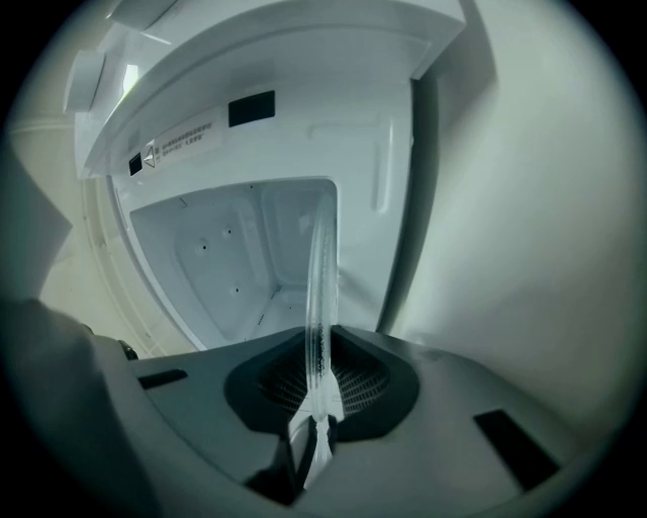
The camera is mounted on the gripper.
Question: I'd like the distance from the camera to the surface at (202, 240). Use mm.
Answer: 186

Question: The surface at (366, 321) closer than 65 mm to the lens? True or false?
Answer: False.

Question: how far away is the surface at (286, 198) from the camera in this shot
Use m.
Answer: 0.319

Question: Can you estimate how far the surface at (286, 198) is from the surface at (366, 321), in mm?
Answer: 302

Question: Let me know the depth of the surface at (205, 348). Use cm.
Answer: 16.3

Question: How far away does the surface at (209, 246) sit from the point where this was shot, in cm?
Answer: 20.4

